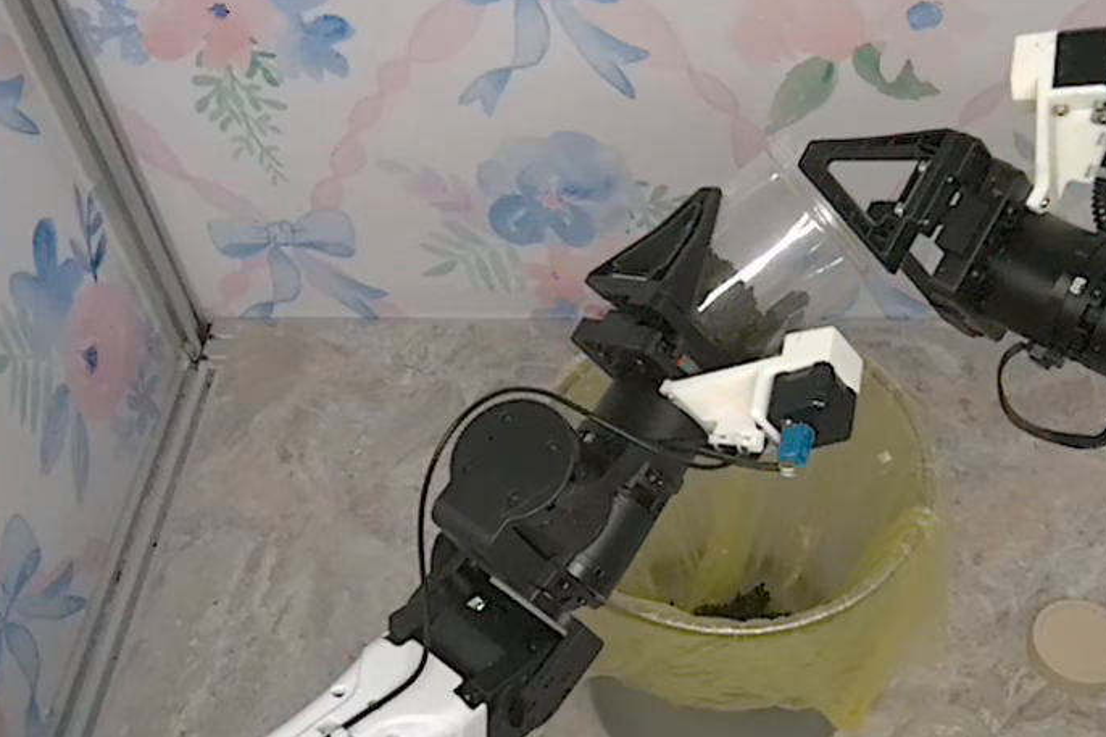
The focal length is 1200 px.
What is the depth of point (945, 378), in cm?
120.3
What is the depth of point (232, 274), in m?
1.226
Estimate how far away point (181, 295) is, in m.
1.215
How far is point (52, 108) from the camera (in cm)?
102.0
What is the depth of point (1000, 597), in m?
1.039
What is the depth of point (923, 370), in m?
1.207
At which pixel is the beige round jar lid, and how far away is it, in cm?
(1081, 642), 99.4 cm
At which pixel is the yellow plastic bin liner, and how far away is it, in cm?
(777, 592), 96.8 cm
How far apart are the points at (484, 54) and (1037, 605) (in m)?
0.668
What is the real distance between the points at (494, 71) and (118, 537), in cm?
55.9
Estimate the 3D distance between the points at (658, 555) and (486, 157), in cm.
42.8
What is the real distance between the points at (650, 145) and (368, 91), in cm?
25.4
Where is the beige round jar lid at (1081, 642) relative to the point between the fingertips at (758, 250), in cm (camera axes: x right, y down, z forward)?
28.4, 26.4, 35.2
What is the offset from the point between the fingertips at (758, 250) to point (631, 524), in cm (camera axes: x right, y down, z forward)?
-6.5, 14.3, -5.5
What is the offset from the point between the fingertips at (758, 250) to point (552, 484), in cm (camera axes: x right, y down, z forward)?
-9.3, 12.1, -14.0
